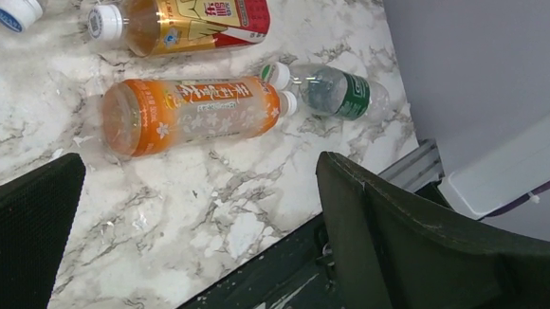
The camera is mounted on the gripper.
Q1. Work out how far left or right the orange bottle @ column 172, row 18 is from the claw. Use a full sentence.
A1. Compared with the fingertips, the orange bottle @ column 172, row 18 sits off to the side by 3.1 centimeters left.

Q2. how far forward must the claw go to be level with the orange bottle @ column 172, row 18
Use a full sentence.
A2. The forward offset of the orange bottle @ column 172, row 18 from the gripper's fingertips along the approach axis is 20.2 centimeters.

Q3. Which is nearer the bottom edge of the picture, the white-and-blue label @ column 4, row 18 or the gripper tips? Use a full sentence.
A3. The gripper tips are nearer the bottom of the picture than the white-and-blue label @ column 4, row 18.

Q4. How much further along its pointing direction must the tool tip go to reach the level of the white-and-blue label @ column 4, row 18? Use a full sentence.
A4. The forward distance from the fingertips along the tool axis to the white-and-blue label @ column 4, row 18 is 15.8 centimeters.

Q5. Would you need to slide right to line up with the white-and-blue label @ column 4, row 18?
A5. No.

